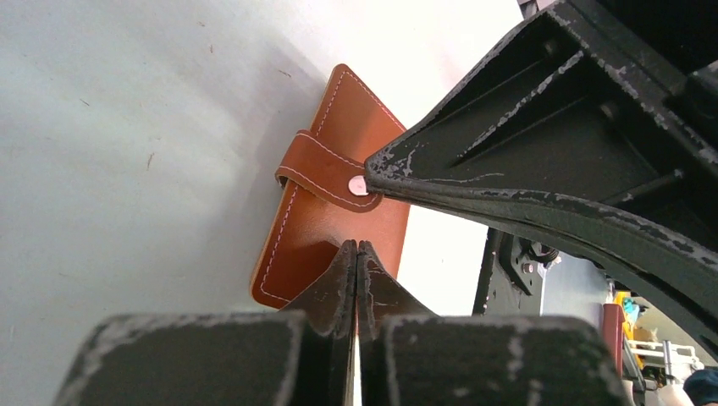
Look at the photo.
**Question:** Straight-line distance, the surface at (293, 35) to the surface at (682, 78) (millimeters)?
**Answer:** approx 140 millimeters

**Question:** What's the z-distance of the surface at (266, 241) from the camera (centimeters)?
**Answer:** Approximately 13.3 centimeters.

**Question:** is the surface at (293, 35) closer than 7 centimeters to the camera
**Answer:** no

